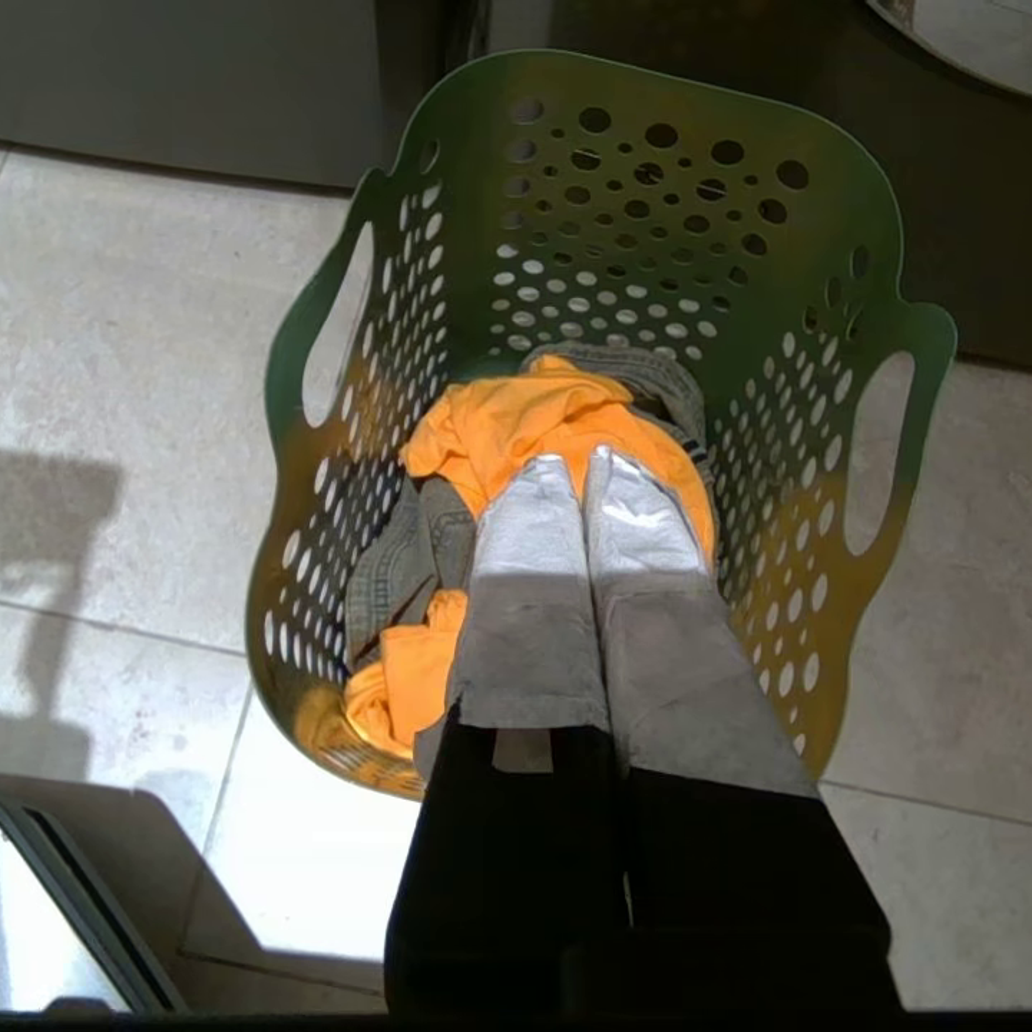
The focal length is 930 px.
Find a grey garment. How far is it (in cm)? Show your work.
Location: (413, 564)
Edges: (356, 670), (456, 491)
Size in pixels = √((456 - 356)² + (670 - 491)²) = 205 px
Real size ≈ 14.2 cm
Depth = focal length × real size / size in pixels = 930 × 14.2 / 205 = 64.4 cm
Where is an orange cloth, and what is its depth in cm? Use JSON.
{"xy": [502, 420], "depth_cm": 65.6}
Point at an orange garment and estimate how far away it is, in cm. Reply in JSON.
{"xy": [400, 685], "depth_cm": 58.4}
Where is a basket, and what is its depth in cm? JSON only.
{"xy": [622, 205], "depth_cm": 62.4}
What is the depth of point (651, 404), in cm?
72.7
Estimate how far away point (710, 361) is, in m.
0.729
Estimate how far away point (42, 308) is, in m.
0.806
